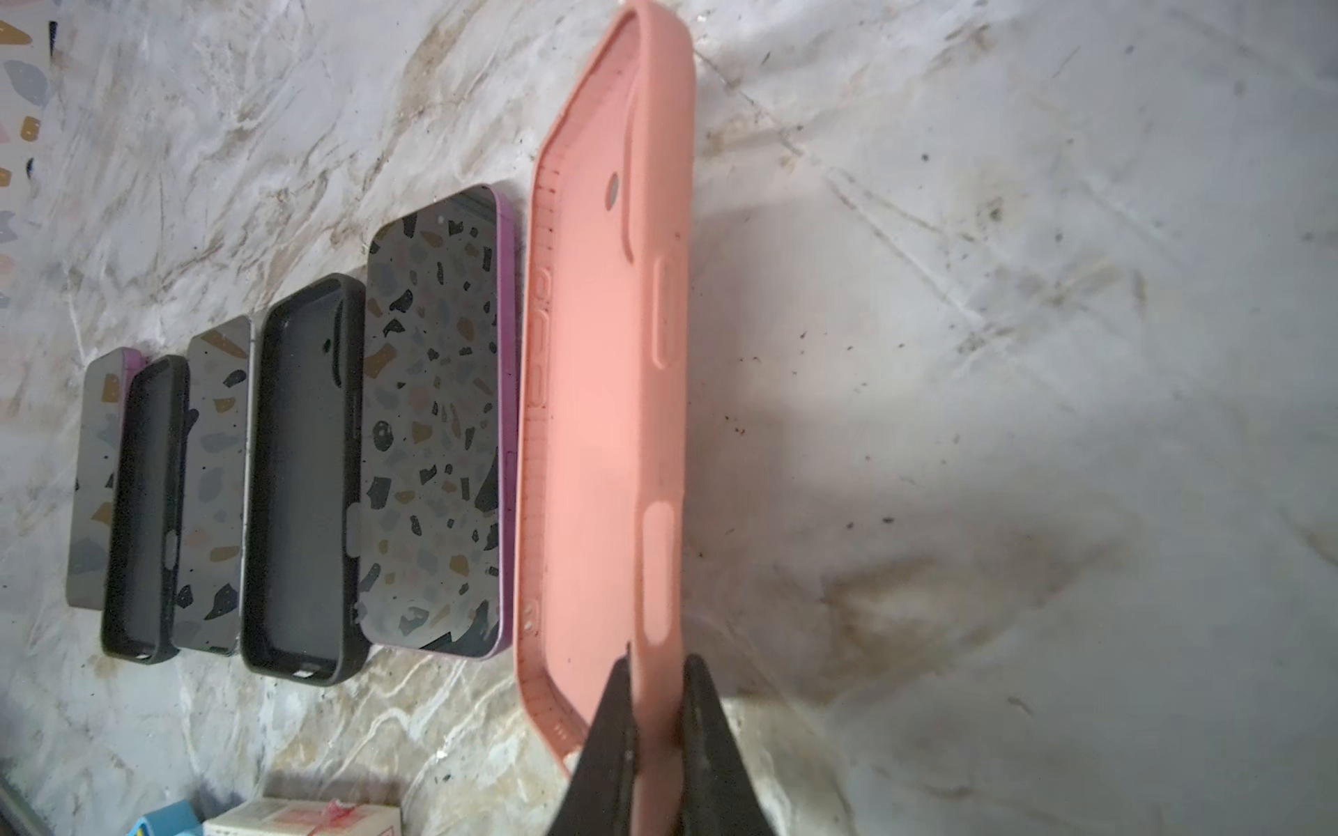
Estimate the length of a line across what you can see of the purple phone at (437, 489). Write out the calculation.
Actual size ~ 14.5 cm
Opposite edges: (433, 650), (445, 199)
Size in the image = sqrt((445 - 433)**2 + (650 - 199)**2) = 451 px
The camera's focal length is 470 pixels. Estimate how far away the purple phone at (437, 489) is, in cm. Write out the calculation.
Distance from the camera = focal length * actual size / size in the image = 470 * 14.5 / 451 = 15.1 cm
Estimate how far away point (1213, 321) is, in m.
0.086
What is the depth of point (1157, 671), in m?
0.084
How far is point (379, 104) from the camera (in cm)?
21.4
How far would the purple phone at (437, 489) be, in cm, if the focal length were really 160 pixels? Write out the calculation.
Distance from the camera = focal length * actual size / size in the image = 160 * 14.5 / 451 = 5.1 cm
